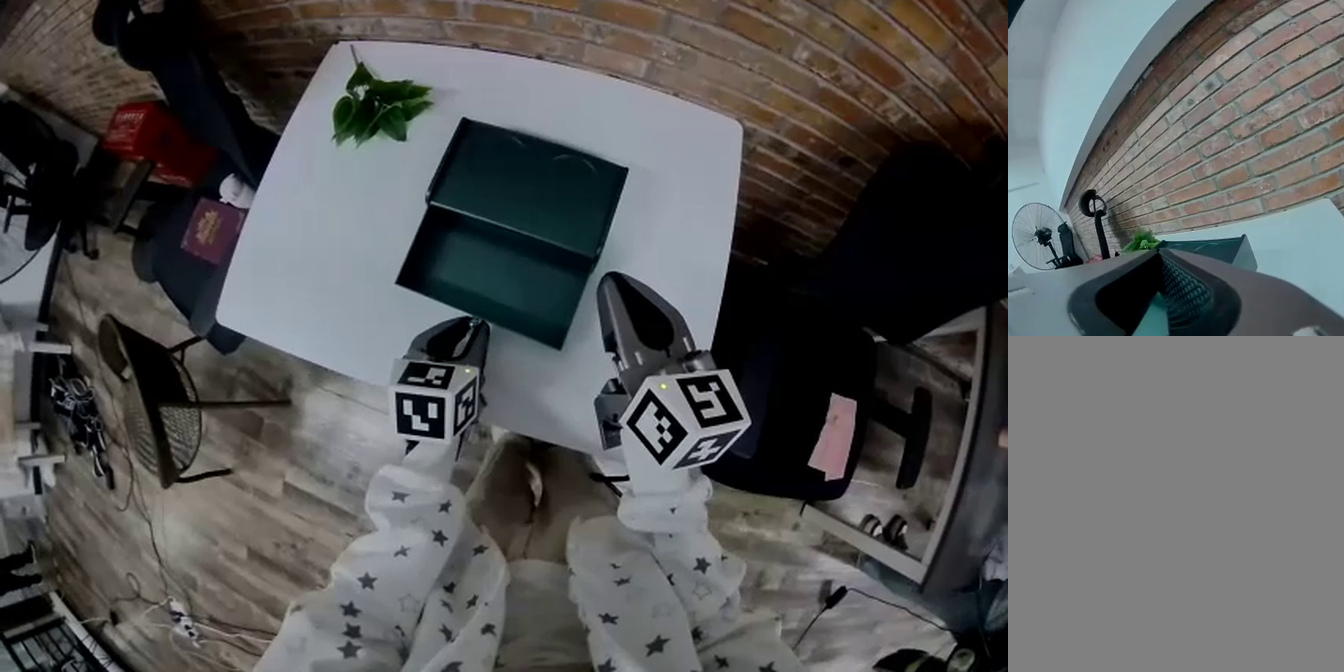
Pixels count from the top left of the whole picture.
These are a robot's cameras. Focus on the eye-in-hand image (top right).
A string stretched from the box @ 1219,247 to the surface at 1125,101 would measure 72.5 cm.
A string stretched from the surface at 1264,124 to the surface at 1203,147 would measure 20.3 cm.
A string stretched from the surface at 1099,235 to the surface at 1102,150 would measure 55.1 cm.
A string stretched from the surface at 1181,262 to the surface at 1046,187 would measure 319.7 cm.
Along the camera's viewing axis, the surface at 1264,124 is 36.5 cm out.
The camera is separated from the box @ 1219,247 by 23.6 cm.
